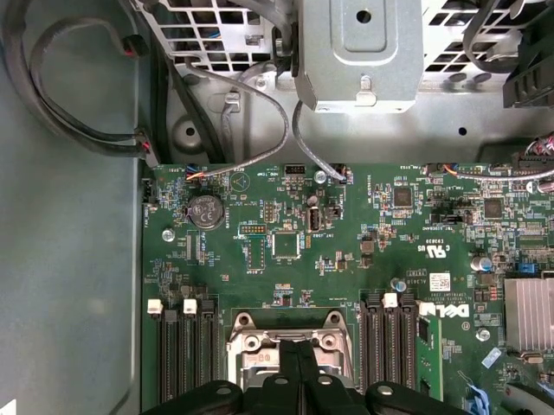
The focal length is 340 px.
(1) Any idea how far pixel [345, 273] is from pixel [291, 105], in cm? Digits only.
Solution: 11.6
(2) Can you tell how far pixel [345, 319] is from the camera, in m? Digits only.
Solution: 0.211
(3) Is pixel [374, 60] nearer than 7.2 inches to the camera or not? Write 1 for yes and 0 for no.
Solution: 1
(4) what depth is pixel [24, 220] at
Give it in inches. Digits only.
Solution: 4.5
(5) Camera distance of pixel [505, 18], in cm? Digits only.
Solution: 16.7
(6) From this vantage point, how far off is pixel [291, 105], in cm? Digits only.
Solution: 23.1
